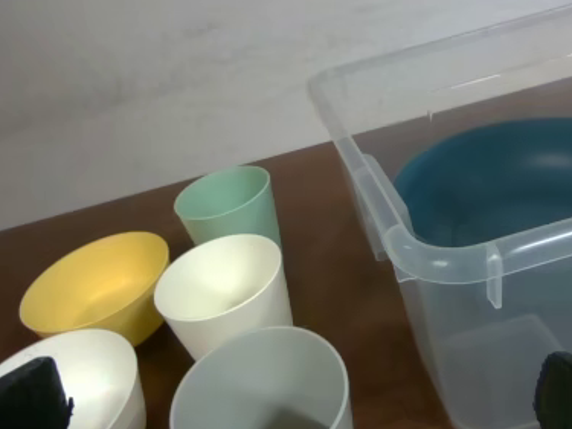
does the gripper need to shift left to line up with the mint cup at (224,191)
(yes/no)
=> Yes
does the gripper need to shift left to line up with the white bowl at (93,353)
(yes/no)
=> Yes
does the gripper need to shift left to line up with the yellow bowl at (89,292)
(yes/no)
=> Yes
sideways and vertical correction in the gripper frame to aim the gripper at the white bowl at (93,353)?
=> Left by 141 mm, down by 158 mm
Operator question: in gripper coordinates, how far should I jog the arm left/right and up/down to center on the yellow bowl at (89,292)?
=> Left by 189 mm, down by 183 mm
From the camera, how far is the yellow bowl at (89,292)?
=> 430 mm
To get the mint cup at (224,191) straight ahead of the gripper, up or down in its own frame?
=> Down
